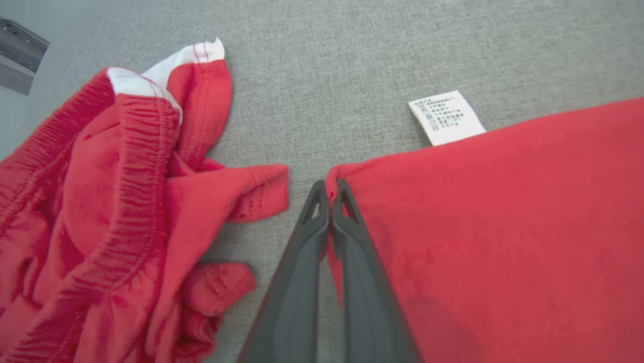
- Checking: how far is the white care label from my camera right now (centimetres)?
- 11.8 cm.
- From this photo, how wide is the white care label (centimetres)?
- 2.7 cm.
